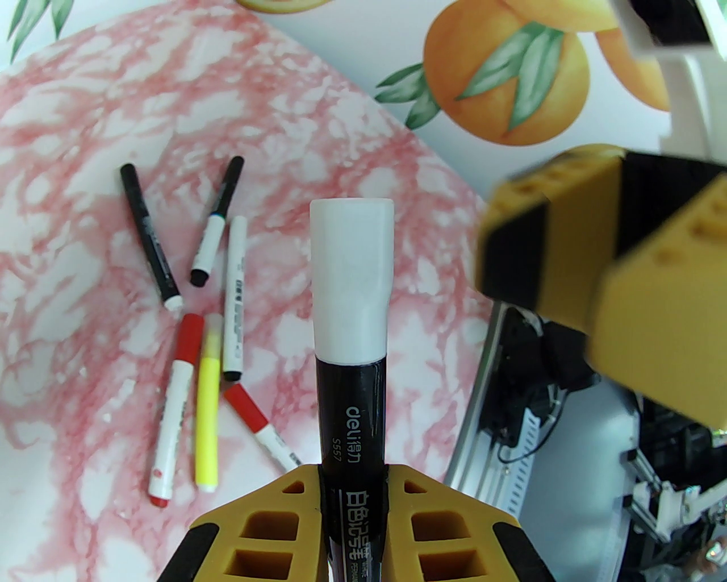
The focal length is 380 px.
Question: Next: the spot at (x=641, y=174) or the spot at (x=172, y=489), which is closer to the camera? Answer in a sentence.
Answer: The closer one is the spot at (x=641, y=174).

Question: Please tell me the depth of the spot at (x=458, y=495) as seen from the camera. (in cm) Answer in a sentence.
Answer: I'd say 7 cm.

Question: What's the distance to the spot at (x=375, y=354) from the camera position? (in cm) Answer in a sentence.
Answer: I'd estimate 7 cm.

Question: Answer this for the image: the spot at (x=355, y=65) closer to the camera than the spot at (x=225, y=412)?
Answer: No

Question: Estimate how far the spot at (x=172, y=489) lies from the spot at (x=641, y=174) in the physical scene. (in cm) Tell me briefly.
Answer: Close to 30 cm.

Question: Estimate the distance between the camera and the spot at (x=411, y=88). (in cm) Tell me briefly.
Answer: 57 cm from the camera.

